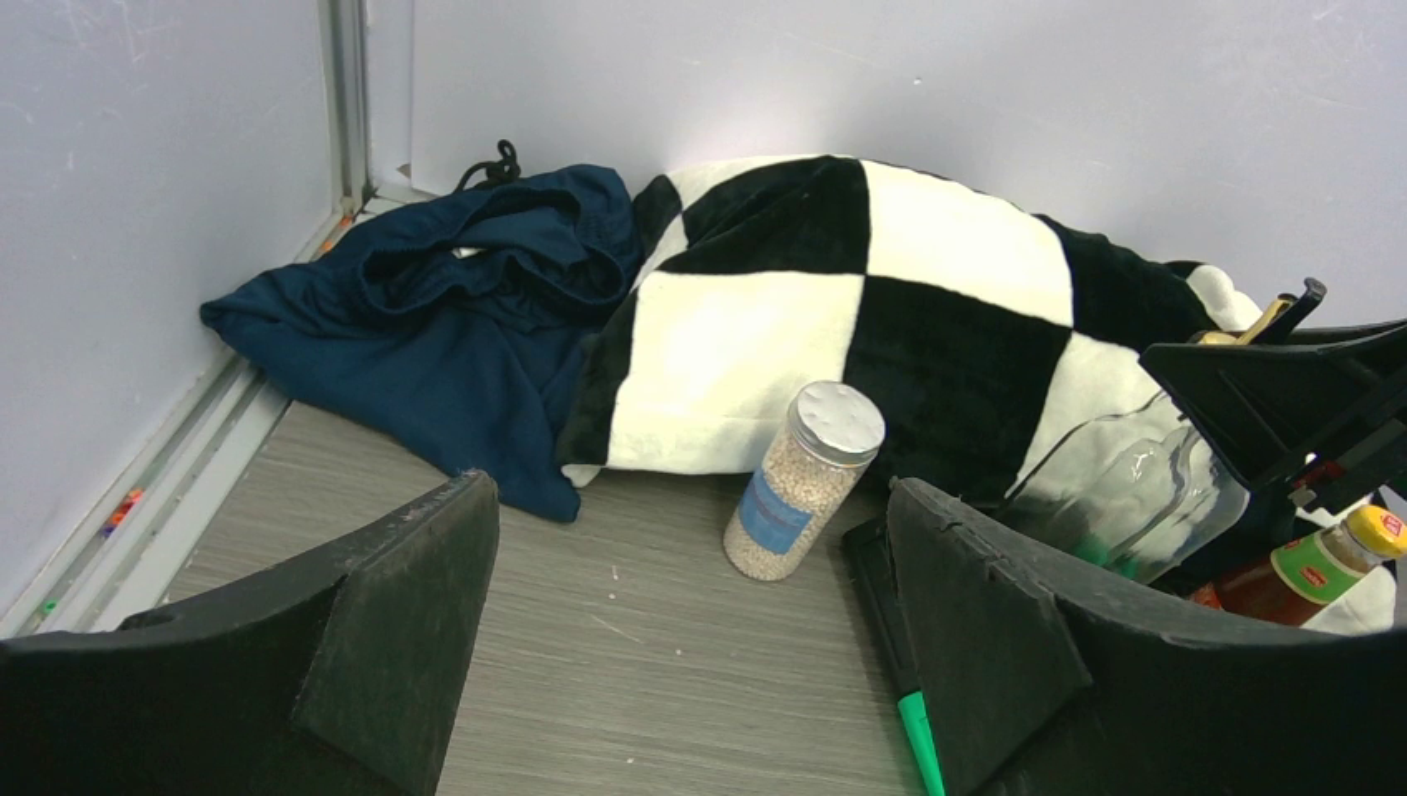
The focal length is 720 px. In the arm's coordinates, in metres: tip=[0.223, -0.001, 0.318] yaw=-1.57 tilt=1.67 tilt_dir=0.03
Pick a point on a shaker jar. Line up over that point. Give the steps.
Shaker jar: pixel (828, 438)
Where the gripper would land: below the image
Error right in the image: about 0.121 m
Error up in the image: about 0.185 m
Image right, in the arm's axes = (cos(yaw), sin(yaw)) = (cos(-1.57), sin(-1.57)) = (0.001, -1.000)
Image up, in the arm's axes = (-sin(yaw), cos(yaw)) = (1.000, 0.001)
Move = error right * image right + error up * image up = 0.121 * (0.001, -1.000) + 0.185 * (1.000, 0.001) = (0.185, -0.121) m
New position = tip + move = (0.223, -0.001) + (0.185, -0.121) = (0.408, -0.122) m
Length of the move = sqrt(0.185^2 + (-0.121)^2) = 0.221 m
Lined up to begin with (within 0.02 m)? 0.221 >= 0.02, so no
